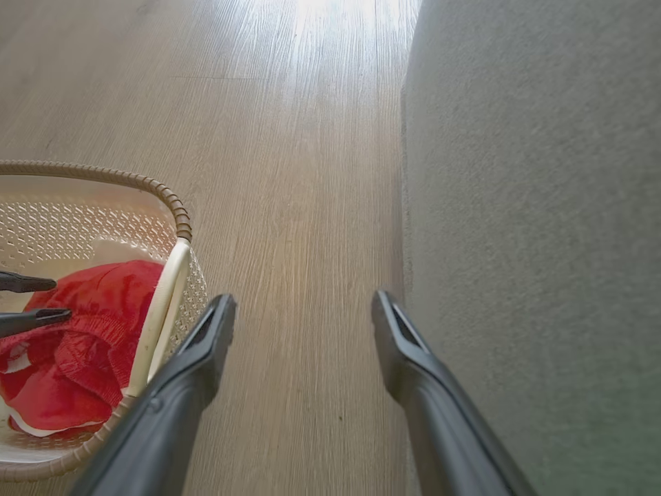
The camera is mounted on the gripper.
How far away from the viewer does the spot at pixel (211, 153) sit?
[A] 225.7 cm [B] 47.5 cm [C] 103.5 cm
[B] 47.5 cm
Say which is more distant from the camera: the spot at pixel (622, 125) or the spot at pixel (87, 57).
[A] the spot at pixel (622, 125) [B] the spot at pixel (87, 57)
[B] the spot at pixel (87, 57)
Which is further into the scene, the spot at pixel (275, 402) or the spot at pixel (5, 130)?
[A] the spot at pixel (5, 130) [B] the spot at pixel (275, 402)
[A] the spot at pixel (5, 130)
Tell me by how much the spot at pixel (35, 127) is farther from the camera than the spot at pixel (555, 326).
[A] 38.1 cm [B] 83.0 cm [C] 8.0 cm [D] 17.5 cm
[A] 38.1 cm
